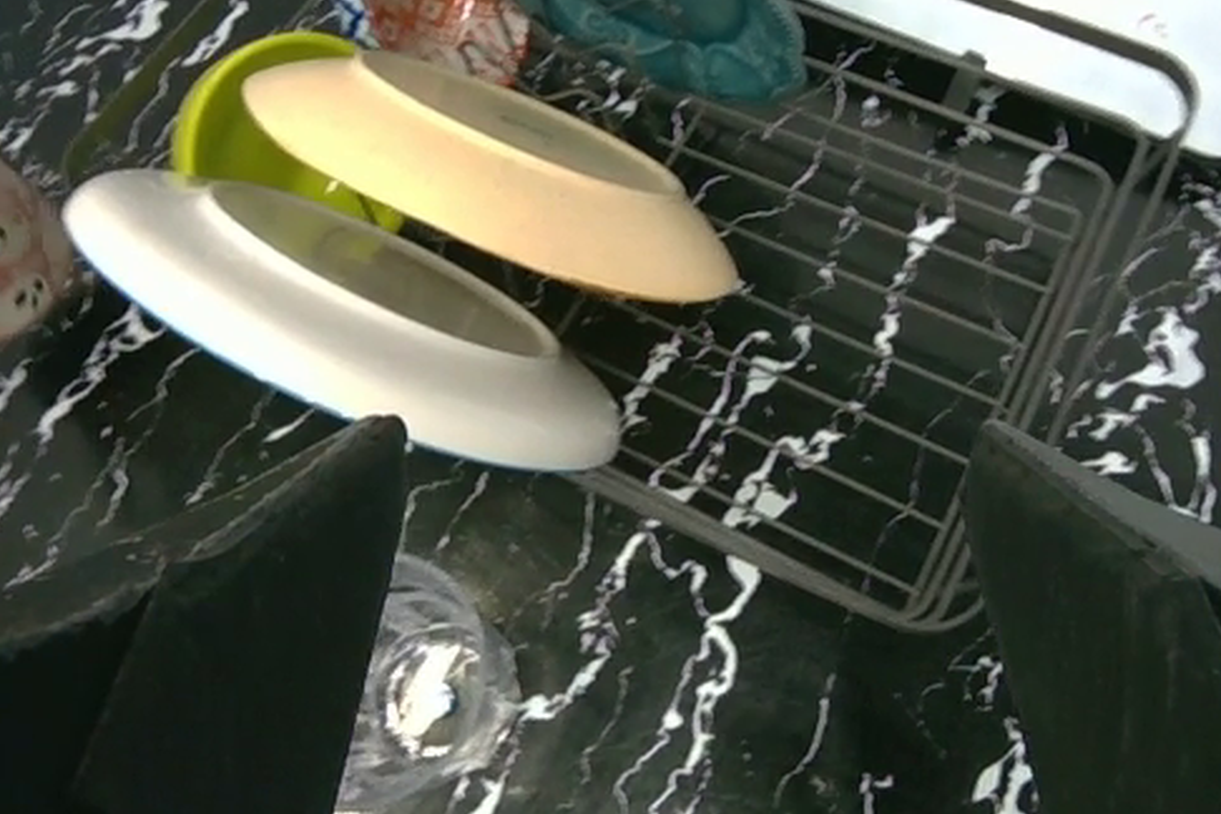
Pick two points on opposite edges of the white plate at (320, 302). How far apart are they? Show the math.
Real span ≈ 18.4 cm
Edges: (69, 198), (616, 433)
Apparent span = √((616 − 69)² + (433 − 198)²) = 595 px
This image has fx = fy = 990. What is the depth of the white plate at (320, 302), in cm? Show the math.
Distance from the camera = focal length × real span ÷ apparent span = 990 × 18.4 ÷ 595 = 30.6 cm
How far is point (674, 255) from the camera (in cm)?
35.6
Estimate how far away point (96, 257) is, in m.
0.27
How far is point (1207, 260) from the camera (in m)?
0.47
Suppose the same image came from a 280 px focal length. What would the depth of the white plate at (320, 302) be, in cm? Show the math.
Distance from the camera = focal length × real span ÷ apparent span = 280 × 18.4 ÷ 595 = 8.7 cm
